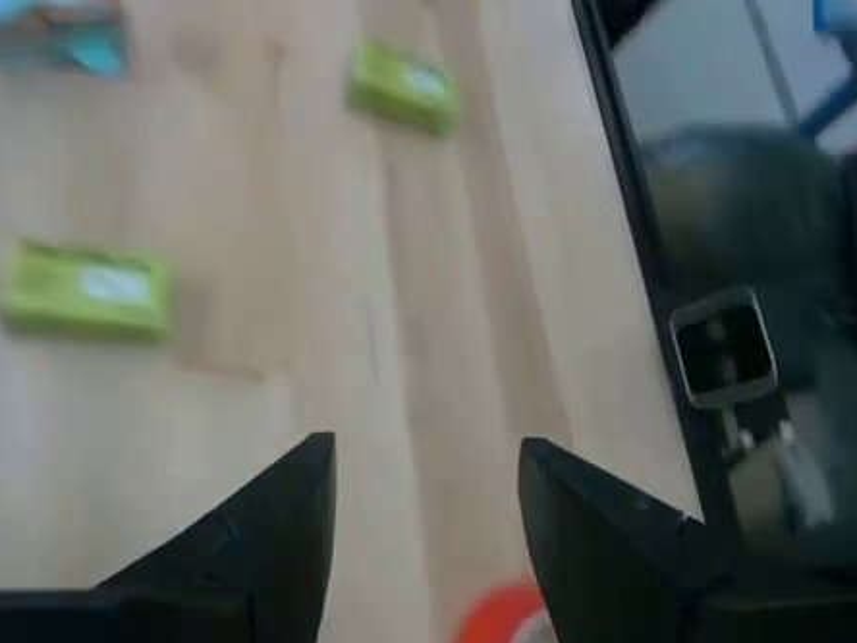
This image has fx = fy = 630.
in gripper frame, up/down to the red roll at (493, 638)? No need to be exact.
Answer:
Down by 11 centimeters.
For alignment with the red roll at (493, 638), what lateral step should the arm take? No need to be exact.
Answer:
Right by 3 centimeters.
What is the remaining forward travel for the fingers to reach the red roll at (493, 638)? No need to be exact.
Answer:
7 centimeters.
